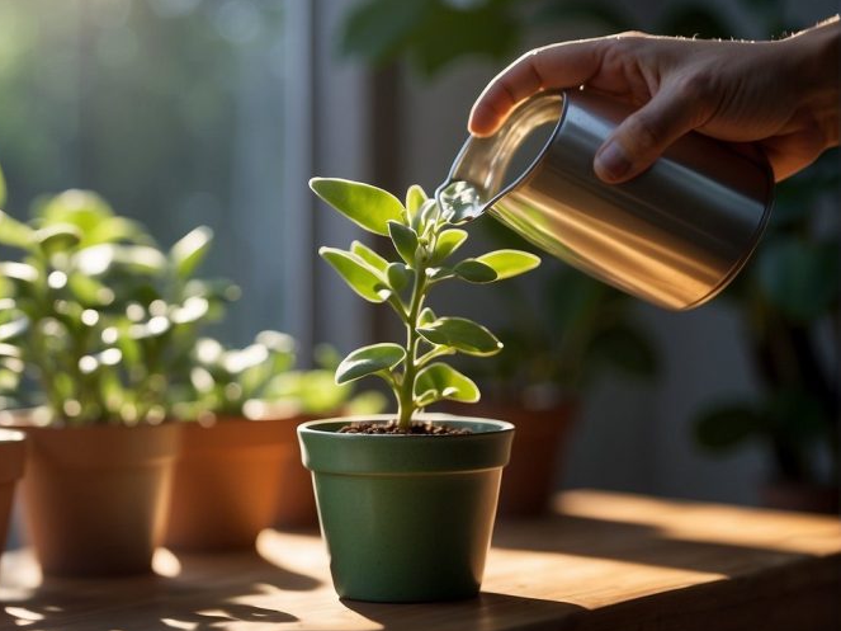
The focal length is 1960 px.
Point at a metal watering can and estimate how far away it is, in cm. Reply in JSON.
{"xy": [628, 217], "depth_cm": 85.9}
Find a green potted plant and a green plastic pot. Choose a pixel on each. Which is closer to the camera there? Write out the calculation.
Green potted plant: at (84, 359), depth ≈ 98.4 cm
Green plastic pot: at (407, 507), depth ≈ 84.9 cm
Depths: 84.9 < 98.4
Closer: green plastic pot
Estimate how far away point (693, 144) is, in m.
0.872
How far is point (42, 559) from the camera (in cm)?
98.6
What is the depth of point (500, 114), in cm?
91.0
